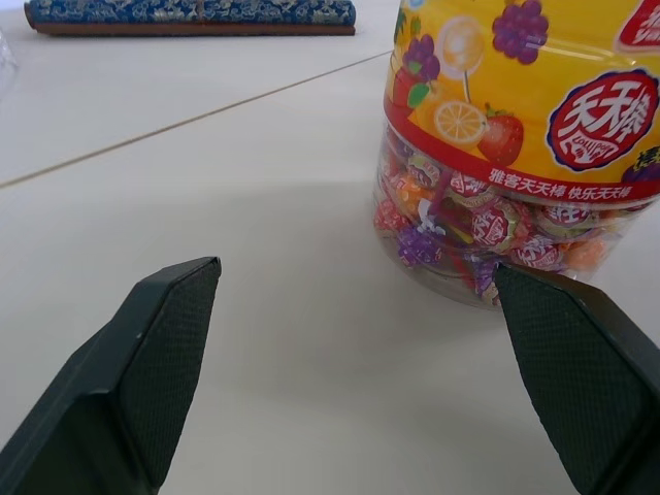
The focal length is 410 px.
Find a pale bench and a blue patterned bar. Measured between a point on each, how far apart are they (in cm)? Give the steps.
Pale bench: pixel (259, 206), depth ≈ 20.0 cm
Blue patterned bar: pixel (191, 15), depth ≈ 35.1 cm
Gap in the image plane ≈ 20.3 cm
Depth gap = 35.1 - 20.0 = 15.1 cm
Straight-line distance = √(gap in the image plane² + depth gap²) = √(20.3² + 15.1²) = 25.3 cm
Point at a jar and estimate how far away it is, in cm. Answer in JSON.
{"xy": [516, 155], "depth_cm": 12.0}
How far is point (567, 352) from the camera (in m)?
0.071
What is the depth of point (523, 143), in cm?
11.7
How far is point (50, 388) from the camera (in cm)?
5.7
